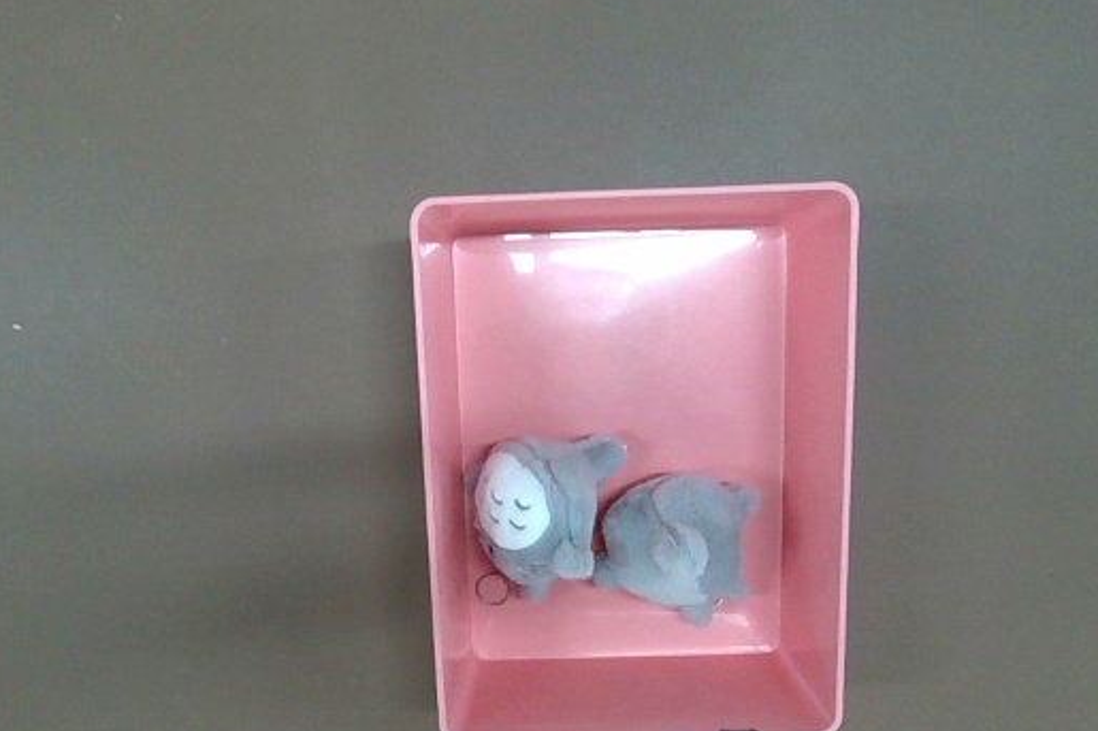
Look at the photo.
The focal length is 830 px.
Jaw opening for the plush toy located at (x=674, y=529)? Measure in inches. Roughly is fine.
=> Around 3 inches across.
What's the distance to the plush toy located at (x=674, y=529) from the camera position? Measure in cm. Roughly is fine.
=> I'd estimate 49 centimetres.
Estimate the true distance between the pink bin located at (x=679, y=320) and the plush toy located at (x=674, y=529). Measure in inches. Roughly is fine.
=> Roughly 6 inches in a straight line.
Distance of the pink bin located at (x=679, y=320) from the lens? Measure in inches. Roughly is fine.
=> About 22 inches from the camera.
